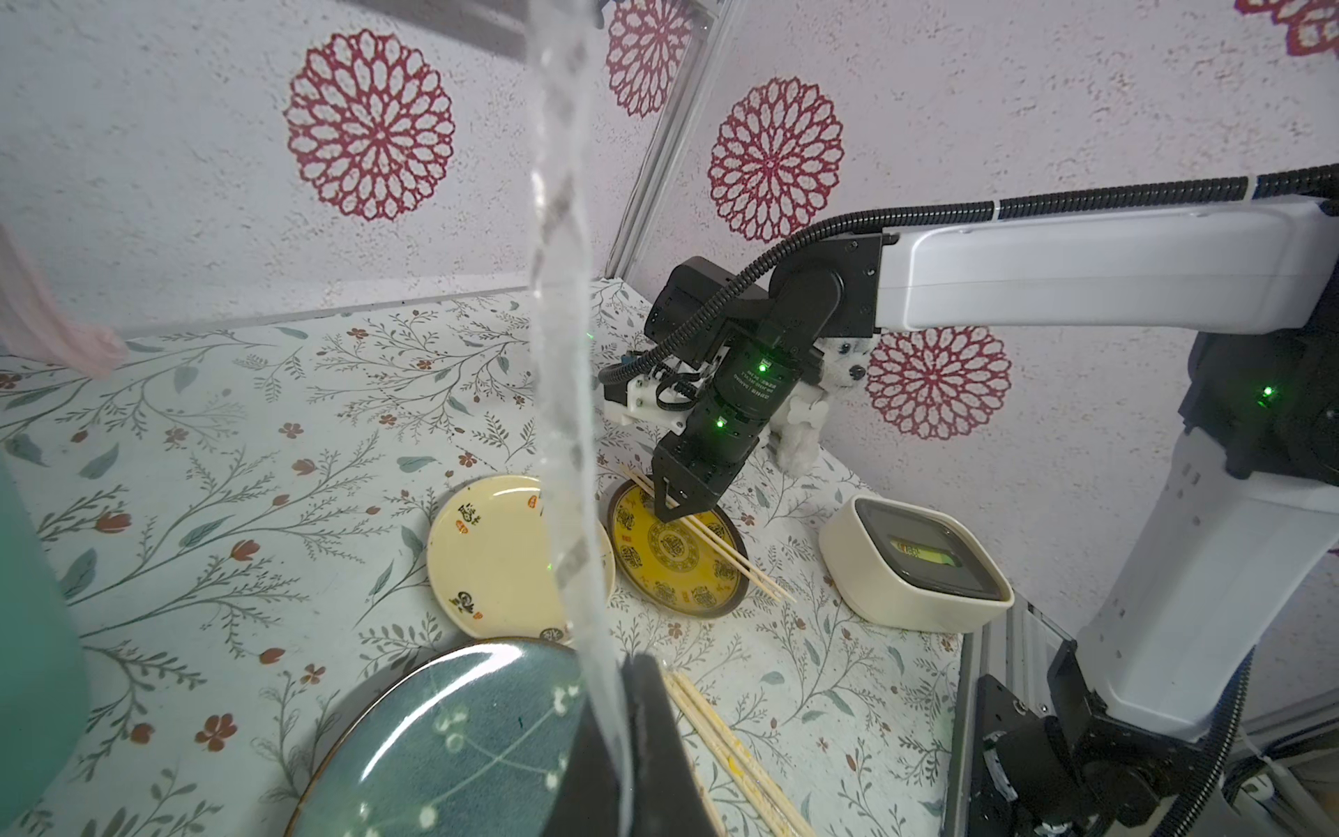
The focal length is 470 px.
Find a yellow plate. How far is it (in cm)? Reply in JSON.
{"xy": [671, 565], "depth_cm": 44.2}
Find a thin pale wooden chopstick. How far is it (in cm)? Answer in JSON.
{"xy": [760, 774], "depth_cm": 33.8}
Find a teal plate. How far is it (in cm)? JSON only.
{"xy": [448, 759], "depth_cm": 26.6}
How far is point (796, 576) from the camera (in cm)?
50.2
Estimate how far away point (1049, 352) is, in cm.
57.1
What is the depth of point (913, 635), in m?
0.51
